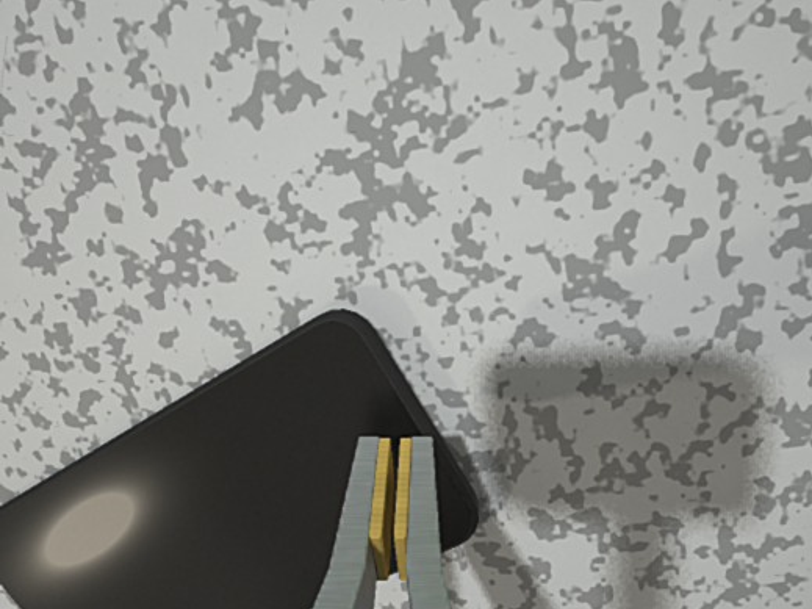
> How distant is the phone from the gripper fingertips?
(a) 2.7 centimetres
(b) 6.5 centimetres
(c) 10.1 centimetres
(d) 4.2 centimetres
b
> gap between jaw tips and point (185, 359)?
(a) 12.8 centimetres
(b) 7.3 centimetres
b
